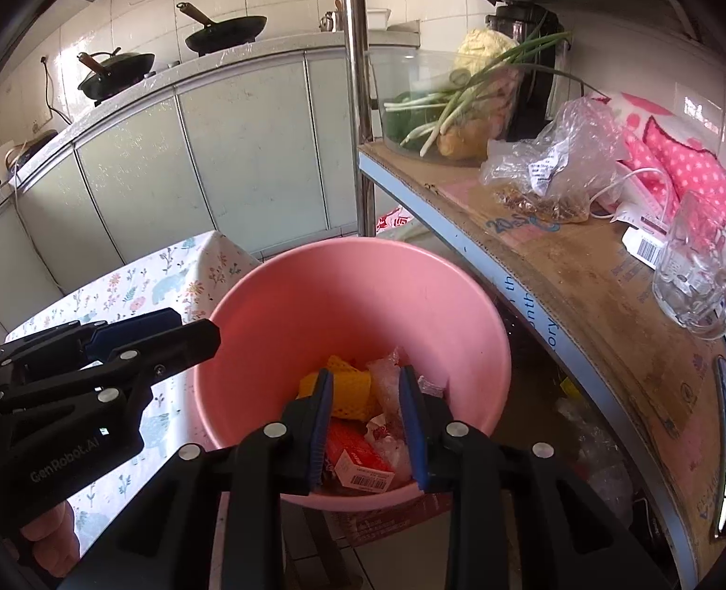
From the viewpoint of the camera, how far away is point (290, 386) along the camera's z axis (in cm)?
30.8

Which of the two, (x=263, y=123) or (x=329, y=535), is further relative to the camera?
(x=263, y=123)

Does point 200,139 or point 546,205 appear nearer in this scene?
point 546,205

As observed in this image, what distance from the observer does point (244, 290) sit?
0.235 meters

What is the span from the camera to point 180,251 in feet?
0.959

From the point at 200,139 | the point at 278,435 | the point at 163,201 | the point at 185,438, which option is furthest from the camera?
the point at 163,201

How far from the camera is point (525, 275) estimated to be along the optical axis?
19.7cm

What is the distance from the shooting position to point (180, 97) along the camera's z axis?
56.2cm

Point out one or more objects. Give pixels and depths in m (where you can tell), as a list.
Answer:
- glass mug (698, 278)
- pink bin (364, 247): 0.268 m
- cardboard-lined shelf (599, 297): 0.161 m
- clear plastic bag (562, 151)
- yellow foam net (350, 391)
- red box (359, 457): 0.232 m

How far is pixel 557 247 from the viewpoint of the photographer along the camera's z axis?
7.91 inches

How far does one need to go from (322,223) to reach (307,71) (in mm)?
560

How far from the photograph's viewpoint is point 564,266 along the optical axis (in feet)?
0.608

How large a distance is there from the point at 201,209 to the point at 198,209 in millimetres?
12

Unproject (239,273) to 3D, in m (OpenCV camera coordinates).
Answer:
(-0.151, -0.027, 0.333)

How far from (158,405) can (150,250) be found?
0.917 metres

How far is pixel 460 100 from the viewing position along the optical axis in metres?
0.273

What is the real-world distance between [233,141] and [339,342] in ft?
2.453

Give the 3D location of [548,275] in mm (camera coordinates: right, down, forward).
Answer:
(135, -15, 180)
